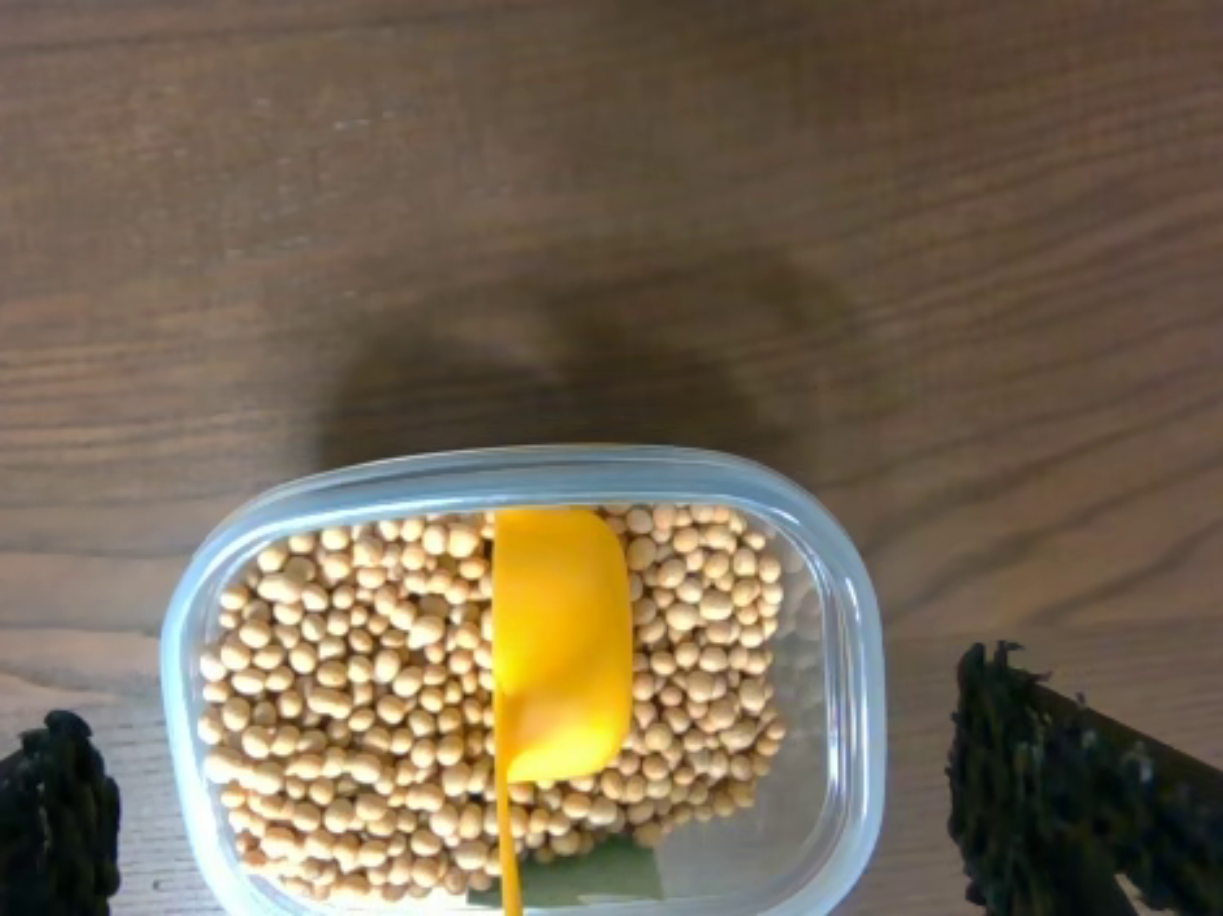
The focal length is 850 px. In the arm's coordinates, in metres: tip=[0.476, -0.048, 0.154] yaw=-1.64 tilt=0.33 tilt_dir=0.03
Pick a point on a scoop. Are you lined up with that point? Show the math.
Scoop: pixel (560, 638)
Spot straight below the gripper: (517, 571)
Error right in the image ≈ 0.010 m
Error up in the image ≈ -0.015 m
Image right, in the arm's axes = (cos(yaw), sin(yaw)) = (cos(-1.64), sin(-1.64)) = (-0.069, -0.998)
Image up, in the arm's axes = (-sin(yaw), cos(yaw)) = (0.998, -0.069)
Move = error right × image right + error up × image up = 0.010 × (-0.069, -0.998) + (-0.015) × (0.998, -0.069) = (-0.016, -0.009) m
Goal = tip + move = (0.476, -0.048) + (-0.016, -0.009) = (0.460, -0.057) m
Length of the move = √((-0.016)² + (-0.009)²) = 0.018 m
Lined up (within 0.02 m)? 0.018 < 0.02, so yes
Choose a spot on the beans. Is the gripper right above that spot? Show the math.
Beans: pixel (352, 680)
Spot straight below the gripper: (517, 571)
Error right in the image ≈ -0.039 m
Error up in the image ≈ -0.028 m
Image right, in the arm's axes = (cos(yaw), sin(yaw)) = (cos(-1.64), sin(-1.64)) = (-0.069, -0.998)
Image up, in the arm's axes = (-sin(yaw), cos(yaw)) = (0.998, -0.069)
Move = error right × image right + error up × image up = -0.039 × (-0.069, -0.998) + (-0.028) × (0.998, -0.069) = (-0.025, 0.041) m
Goal = tip + move = (0.476, -0.048) + (-0.025, 0.041) = (0.451, -0.007) m
Length of the move = √((-0.025)² + 0.041²) = 0.048 m
Lined up (within 0.02 m)? 0.048 ≥ 0.02, so no
